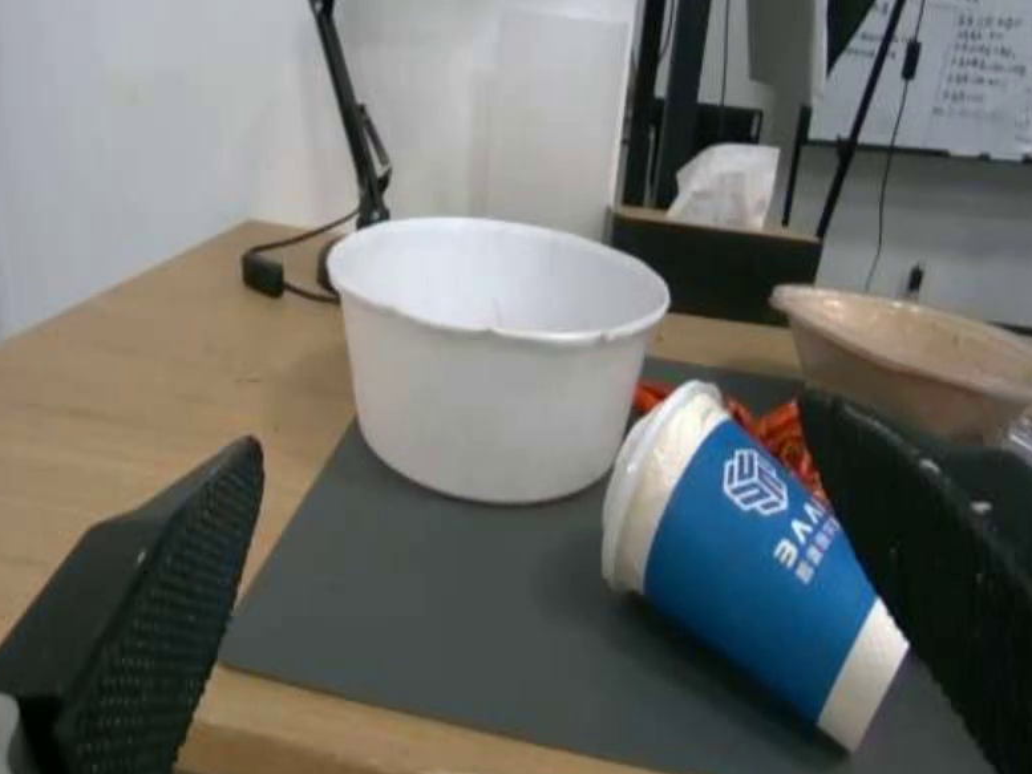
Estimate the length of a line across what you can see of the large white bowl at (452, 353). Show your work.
Physical span ≈ 17.7 cm
Opposite edges: (347, 336), (635, 384)
Span in the image = sqrt((635 - 347)^2 + (384 - 336)^2) = 292 px
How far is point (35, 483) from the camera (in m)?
0.383
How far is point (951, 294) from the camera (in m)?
2.674
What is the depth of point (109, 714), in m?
0.073
